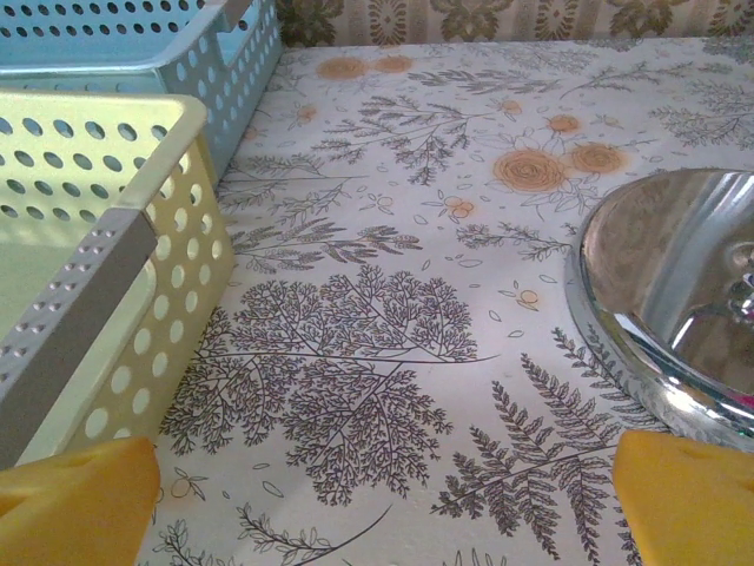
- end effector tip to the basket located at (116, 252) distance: 3.5 inches
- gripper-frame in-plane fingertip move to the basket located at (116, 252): 2.8 inches to the left and 1.1 inches up
